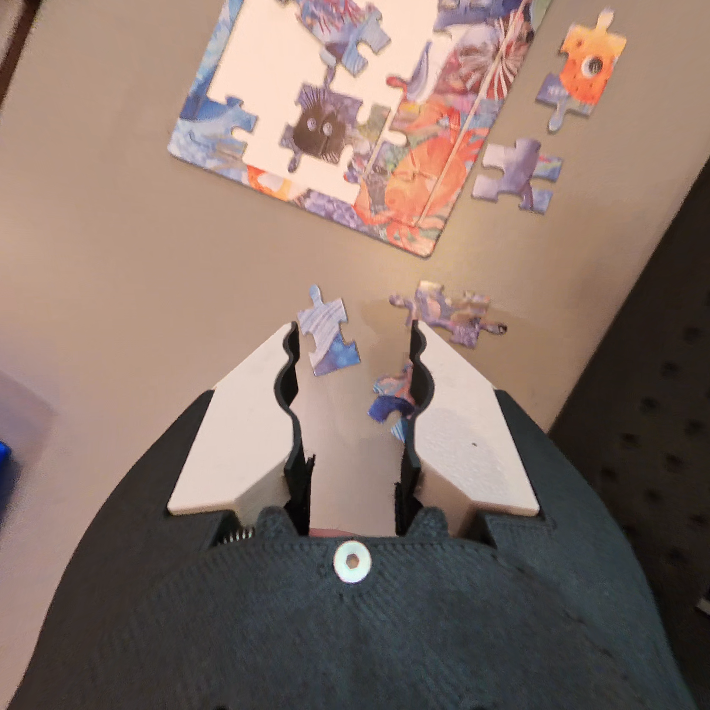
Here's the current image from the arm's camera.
Prompt: Looking at this photo, what's the depth of the board near (276, 57)?
Response: It's roughly 22 cm from the lens.

Prompt: Compute the depth of the spot at (416, 226) in camera coordinates.
Response: Maybe 20 cm.

Prompt: please estimate depth for the spot at (249, 283)
Response: It's roughly 22 cm from the lens.

